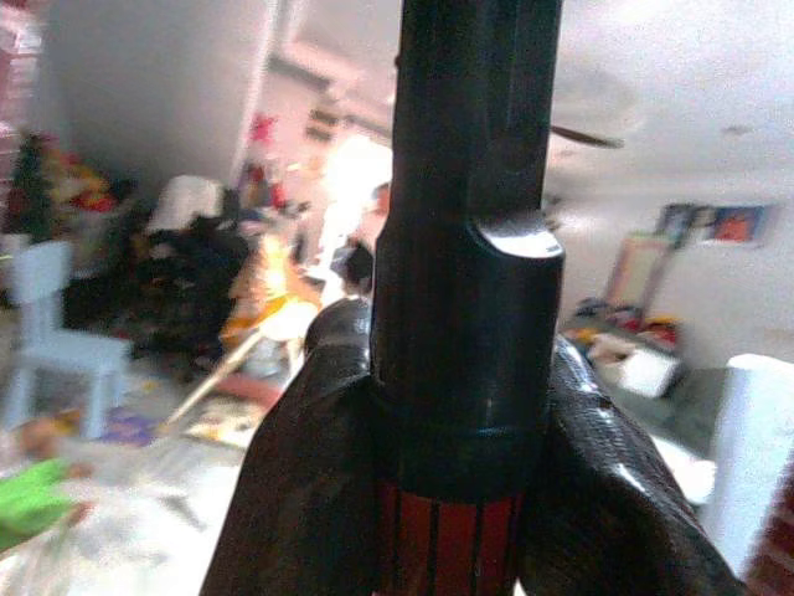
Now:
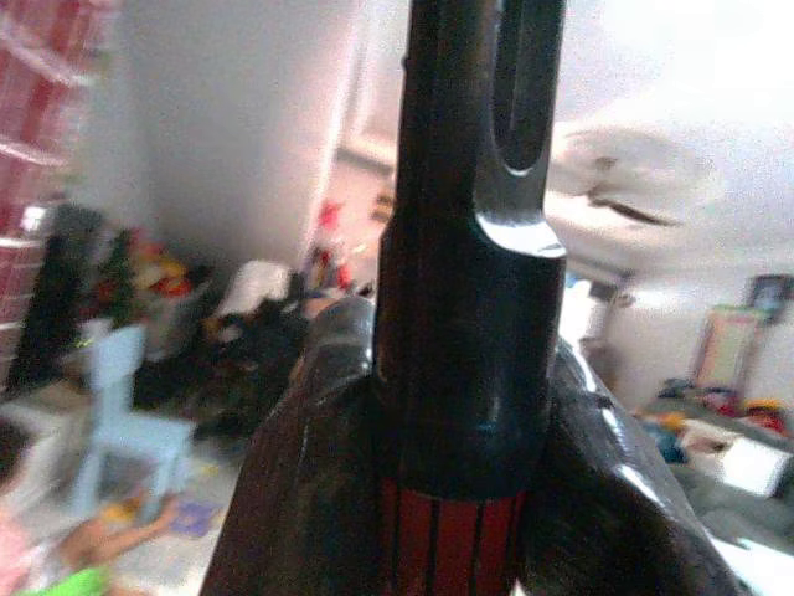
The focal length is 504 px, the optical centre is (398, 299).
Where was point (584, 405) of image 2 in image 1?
on the gripper
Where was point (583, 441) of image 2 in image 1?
on the gripper
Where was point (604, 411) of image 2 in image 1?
on the gripper
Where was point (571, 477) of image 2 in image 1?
on the gripper
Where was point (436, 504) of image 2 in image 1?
on the gripper
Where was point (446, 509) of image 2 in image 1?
on the gripper
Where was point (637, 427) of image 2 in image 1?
on the gripper
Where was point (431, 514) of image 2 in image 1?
on the gripper
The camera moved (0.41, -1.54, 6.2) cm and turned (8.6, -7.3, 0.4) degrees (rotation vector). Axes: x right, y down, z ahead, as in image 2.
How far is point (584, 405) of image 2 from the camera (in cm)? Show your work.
Match in image 1: it moves with the camera, so can't triangulate
Estimated depth ≈ 6.4 cm
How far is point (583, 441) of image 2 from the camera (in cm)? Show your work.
Match in image 1: it moves with the camera, so can't triangulate
Estimated depth ≈ 6.0 cm
